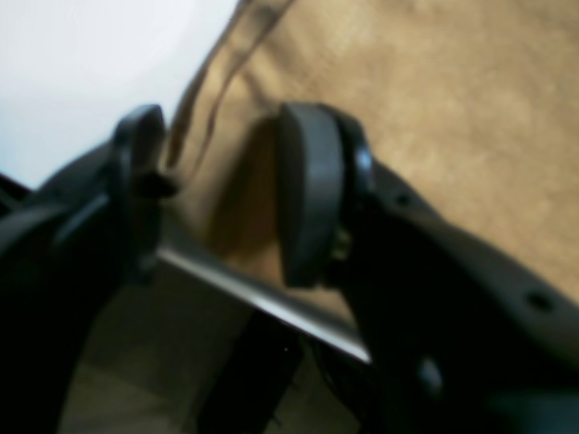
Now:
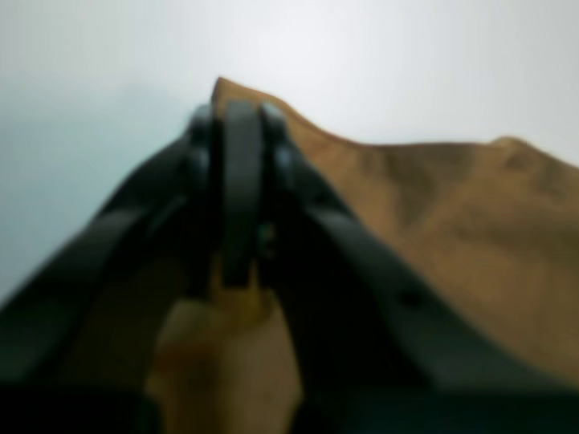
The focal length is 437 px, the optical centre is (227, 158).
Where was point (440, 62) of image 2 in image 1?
out of view
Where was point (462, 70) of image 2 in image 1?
out of view
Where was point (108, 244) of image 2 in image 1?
on the gripper
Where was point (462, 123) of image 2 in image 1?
out of view
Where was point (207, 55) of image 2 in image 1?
out of view
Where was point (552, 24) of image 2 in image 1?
out of view
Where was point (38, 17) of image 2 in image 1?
out of view
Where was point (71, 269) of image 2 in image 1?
on the gripper
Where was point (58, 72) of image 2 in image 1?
out of view
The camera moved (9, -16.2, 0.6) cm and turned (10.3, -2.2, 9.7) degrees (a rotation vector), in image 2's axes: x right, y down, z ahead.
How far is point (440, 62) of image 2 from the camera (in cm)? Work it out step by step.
Match in image 1: out of view, so can't triangulate
Depth by eye ≈ 14.3 cm
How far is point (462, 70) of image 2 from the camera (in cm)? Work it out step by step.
Match in image 1: out of view, so can't triangulate
Depth by eye ≈ 14.3 cm
